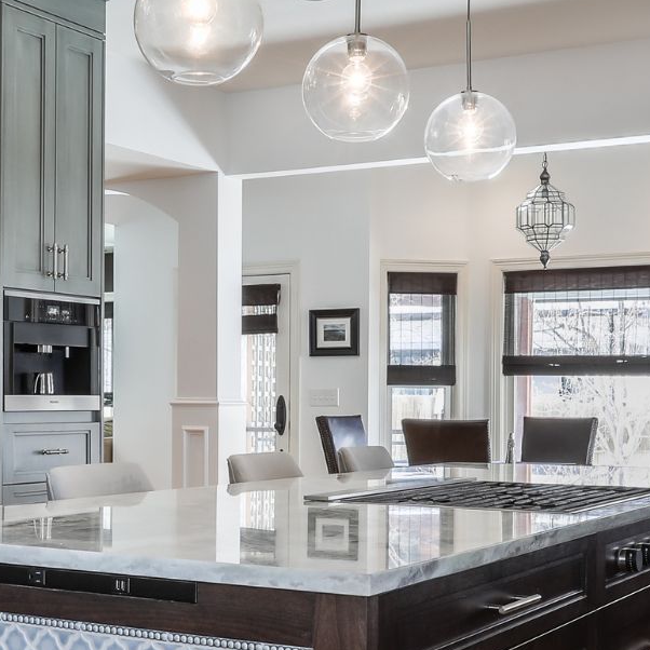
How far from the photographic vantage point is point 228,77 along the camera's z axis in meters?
2.70

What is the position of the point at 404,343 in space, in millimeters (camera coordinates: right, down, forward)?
(564, 137, 8705)

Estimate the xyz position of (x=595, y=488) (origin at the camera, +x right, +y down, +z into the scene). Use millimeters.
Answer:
(671, 406, 3020)

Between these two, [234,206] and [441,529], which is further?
[234,206]

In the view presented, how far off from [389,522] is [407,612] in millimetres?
563

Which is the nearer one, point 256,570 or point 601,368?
point 256,570

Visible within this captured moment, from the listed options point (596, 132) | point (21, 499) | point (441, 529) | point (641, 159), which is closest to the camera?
point (441, 529)

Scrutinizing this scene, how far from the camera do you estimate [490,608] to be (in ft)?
6.16

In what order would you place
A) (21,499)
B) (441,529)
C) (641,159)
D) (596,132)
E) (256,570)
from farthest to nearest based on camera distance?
(641,159) → (596,132) → (21,499) → (441,529) → (256,570)

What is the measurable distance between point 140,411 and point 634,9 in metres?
5.13

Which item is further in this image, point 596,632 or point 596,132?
point 596,132

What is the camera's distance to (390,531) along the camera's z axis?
2.04 meters

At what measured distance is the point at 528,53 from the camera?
6083 mm

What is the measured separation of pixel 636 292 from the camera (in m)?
8.39

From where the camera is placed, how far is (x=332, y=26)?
5786 mm

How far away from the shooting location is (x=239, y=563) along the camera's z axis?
5.38 ft

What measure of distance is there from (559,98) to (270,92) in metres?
1.59

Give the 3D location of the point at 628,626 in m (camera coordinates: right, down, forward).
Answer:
(0.64, 0.63, 2.53)

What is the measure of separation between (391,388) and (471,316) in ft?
2.58

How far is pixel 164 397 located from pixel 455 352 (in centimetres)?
221

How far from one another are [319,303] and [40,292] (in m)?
4.06

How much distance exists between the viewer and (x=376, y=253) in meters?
8.55

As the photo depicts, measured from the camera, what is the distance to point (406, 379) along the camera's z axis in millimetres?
8686
